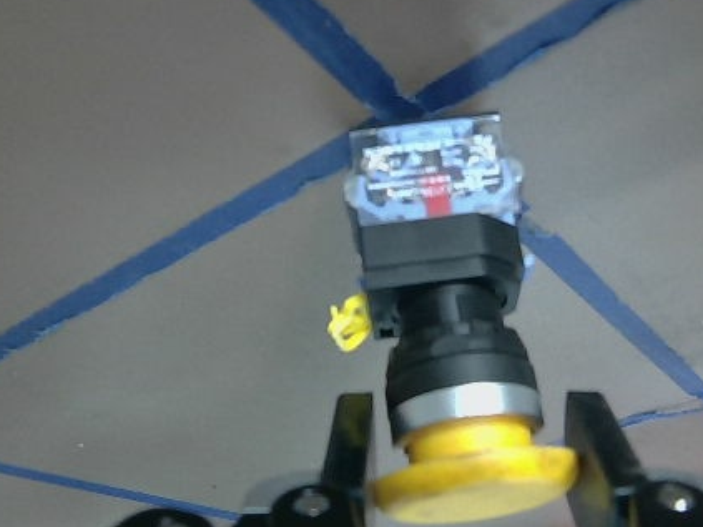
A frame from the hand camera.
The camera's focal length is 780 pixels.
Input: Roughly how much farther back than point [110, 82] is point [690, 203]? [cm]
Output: 5.4 cm
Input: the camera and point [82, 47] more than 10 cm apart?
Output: Yes
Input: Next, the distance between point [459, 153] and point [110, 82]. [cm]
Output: 7.1 cm
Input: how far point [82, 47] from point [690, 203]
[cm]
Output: 16.1 cm
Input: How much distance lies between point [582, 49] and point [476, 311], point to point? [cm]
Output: 6.4 cm
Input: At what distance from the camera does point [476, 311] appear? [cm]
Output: 14.0 cm
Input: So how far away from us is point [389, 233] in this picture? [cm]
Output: 14.5 cm
